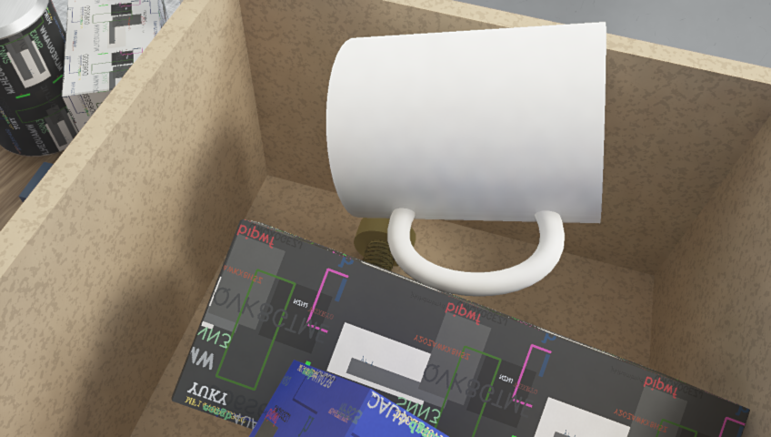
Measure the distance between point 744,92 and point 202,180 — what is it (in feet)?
0.923

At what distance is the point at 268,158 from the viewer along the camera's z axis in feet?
1.498

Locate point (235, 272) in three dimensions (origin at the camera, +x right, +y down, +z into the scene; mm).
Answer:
(-56, 20, 241)

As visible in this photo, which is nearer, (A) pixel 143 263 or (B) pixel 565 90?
(B) pixel 565 90

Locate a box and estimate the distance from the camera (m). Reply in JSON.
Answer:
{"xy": [418, 353], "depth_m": 0.246}

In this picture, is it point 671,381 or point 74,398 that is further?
point 74,398

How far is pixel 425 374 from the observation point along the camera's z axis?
9.70 inches

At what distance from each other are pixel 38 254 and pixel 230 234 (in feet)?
0.622

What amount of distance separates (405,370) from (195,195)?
0.578 ft

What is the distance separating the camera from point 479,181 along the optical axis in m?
0.268

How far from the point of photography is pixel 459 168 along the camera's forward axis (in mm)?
267

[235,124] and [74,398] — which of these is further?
[235,124]

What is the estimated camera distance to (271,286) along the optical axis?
0.795 feet

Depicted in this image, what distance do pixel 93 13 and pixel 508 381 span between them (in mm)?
382

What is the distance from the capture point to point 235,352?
240mm

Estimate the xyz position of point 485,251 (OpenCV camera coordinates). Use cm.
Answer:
(6.7, 2.2, 44.1)

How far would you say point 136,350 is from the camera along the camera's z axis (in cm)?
34.0

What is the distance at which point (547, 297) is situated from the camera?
42.2 cm
